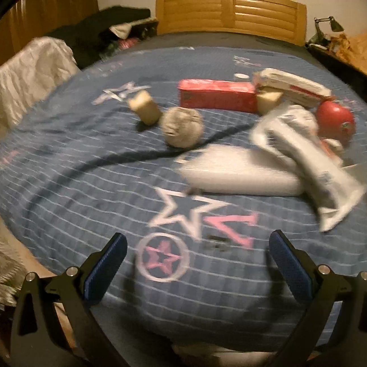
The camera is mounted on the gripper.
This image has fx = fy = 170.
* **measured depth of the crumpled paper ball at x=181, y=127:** 187 millimeters
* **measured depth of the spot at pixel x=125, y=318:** 105 millimeters
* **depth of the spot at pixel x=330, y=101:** 176 millimeters
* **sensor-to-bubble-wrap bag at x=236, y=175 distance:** 152 millimeters
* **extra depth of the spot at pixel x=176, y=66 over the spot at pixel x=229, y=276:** 347 millimeters
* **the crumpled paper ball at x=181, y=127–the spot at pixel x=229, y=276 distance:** 156 millimeters
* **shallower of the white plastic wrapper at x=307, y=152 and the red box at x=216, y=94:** the white plastic wrapper
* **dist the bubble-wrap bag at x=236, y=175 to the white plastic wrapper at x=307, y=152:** 70 millimeters
